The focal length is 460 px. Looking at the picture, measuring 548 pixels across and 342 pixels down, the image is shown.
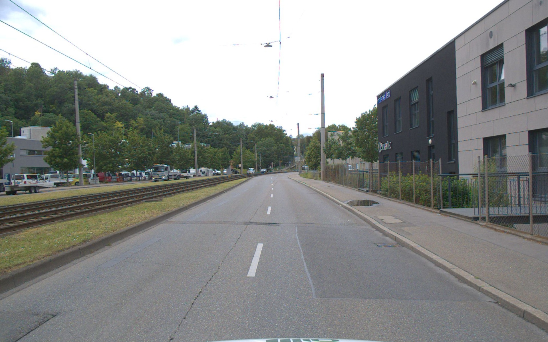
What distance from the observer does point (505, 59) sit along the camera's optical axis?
58.4ft

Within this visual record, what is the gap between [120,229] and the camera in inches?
416

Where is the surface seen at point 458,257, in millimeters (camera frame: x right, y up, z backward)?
(3028, -1431, -7765)

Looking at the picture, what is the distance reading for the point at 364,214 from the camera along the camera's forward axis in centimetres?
1486

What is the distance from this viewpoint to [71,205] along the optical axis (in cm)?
2169

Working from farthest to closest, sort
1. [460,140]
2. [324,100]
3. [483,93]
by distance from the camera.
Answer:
[324,100]
[460,140]
[483,93]

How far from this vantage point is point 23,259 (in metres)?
7.20

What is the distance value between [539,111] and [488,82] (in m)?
4.50

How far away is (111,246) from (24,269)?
2.78 meters

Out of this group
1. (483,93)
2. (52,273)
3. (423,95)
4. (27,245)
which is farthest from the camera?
(423,95)

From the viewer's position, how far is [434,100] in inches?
1018

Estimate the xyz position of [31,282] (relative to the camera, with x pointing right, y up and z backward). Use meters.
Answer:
(-3.34, -1.48, -6.24)

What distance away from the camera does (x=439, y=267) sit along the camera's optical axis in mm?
7412

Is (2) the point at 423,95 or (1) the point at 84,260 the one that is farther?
(2) the point at 423,95

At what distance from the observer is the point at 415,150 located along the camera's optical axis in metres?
29.9

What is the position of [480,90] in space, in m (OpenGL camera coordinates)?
(8.83, 3.26, -20.13)

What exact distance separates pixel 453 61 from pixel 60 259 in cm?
2117

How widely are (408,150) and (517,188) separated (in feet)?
47.4

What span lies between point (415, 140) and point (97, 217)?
21.2 meters

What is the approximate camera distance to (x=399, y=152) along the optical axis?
33759mm

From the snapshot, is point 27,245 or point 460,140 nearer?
point 27,245

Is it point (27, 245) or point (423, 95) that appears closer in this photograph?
point (27, 245)

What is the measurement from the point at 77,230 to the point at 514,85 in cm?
1543
